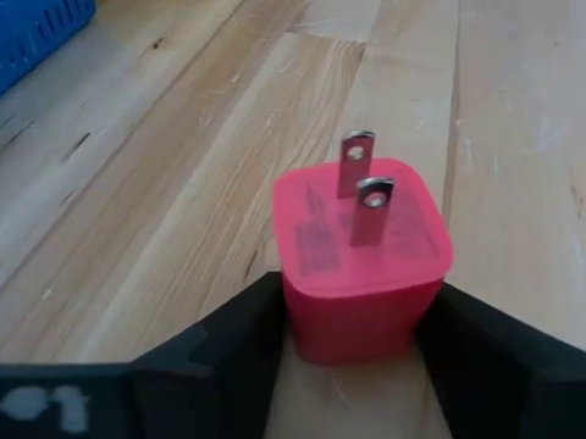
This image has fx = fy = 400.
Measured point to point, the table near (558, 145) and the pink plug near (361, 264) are 11.9 cm apart.
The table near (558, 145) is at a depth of 14.5 cm.
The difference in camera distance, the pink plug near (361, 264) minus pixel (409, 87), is -9.7 cm.
